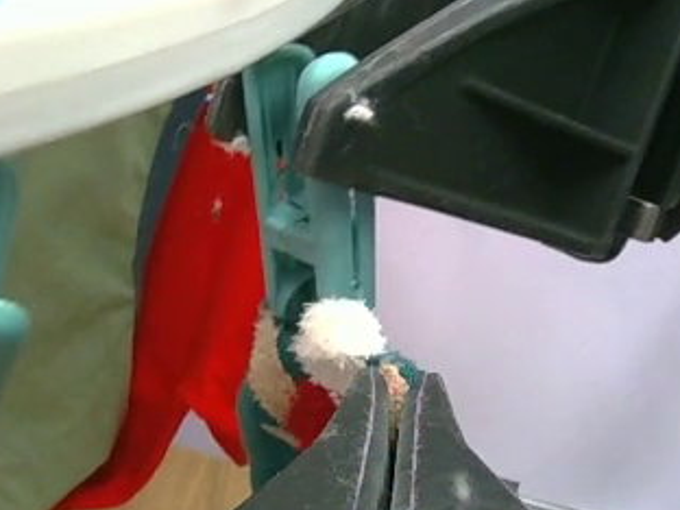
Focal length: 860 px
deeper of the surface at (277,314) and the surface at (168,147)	surface at (168,147)
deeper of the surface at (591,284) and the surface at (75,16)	surface at (591,284)
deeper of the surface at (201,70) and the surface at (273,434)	surface at (273,434)
